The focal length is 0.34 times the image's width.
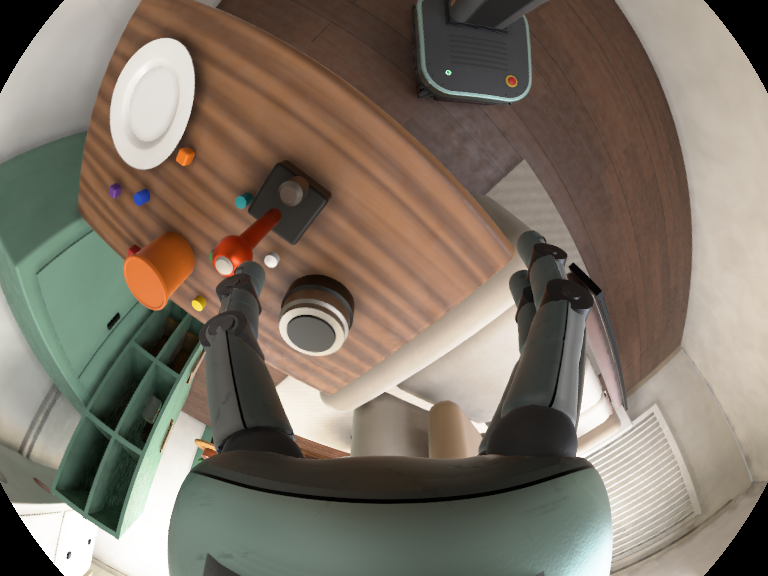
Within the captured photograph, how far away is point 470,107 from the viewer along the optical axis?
89.9 cm

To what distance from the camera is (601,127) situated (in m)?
0.85

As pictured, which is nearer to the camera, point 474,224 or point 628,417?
point 474,224

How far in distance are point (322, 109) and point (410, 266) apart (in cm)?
30.5

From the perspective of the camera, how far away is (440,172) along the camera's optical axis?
1.219 ft

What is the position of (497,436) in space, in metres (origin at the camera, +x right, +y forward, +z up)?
(0.021, 0.040, -0.028)

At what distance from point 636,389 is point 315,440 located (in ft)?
15.83

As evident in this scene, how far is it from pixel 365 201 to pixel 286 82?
0.769 feet

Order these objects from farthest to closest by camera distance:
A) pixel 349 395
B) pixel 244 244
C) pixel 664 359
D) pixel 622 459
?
pixel 664 359 → pixel 622 459 → pixel 349 395 → pixel 244 244

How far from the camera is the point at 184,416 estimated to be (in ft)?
8.60

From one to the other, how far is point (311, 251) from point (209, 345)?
39.2 cm

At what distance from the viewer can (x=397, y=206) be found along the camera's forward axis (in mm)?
403

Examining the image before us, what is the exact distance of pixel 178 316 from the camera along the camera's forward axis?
153.6 cm

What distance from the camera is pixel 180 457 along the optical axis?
85.98 inches

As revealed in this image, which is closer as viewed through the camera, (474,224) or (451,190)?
(451,190)

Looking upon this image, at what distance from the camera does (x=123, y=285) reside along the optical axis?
29.74 inches

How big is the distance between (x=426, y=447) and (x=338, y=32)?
1.78 meters

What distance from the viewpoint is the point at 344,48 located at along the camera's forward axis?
0.75 m

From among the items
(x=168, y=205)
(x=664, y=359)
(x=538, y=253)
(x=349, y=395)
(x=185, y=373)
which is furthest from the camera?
(x=664, y=359)

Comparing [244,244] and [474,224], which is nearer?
[244,244]

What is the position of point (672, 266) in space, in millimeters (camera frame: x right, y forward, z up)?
(2678, 1317, 200)

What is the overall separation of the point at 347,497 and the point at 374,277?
0.46m

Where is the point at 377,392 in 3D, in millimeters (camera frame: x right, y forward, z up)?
(-21, 809, -345)
